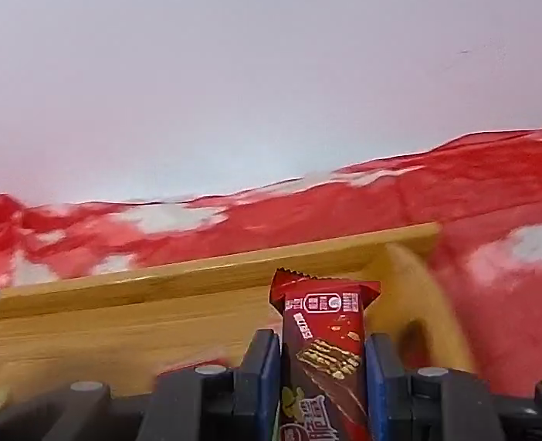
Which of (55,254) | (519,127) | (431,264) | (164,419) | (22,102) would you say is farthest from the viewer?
(22,102)

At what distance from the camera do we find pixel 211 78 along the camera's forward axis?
1.695ft

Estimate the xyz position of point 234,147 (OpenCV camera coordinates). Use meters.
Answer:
(-0.035, -0.069, 0.545)

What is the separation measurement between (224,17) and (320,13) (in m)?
0.085

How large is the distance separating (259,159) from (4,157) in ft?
0.952

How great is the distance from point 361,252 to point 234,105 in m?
0.271

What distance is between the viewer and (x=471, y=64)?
474 millimetres

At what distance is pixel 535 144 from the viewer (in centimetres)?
44.4

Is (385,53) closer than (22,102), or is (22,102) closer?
(385,53)

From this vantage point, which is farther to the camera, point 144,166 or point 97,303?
point 144,166

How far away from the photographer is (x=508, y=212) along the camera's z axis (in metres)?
0.345

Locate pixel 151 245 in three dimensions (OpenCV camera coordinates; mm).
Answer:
(-91, 19, 432)

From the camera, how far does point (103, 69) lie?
52.5 centimetres

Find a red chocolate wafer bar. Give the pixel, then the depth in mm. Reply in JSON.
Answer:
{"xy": [323, 392], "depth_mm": 123}

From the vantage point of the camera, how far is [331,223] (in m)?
0.402

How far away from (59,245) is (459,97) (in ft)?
1.227

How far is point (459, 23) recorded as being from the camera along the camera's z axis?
0.459 m

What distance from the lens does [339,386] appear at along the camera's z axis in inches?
4.85
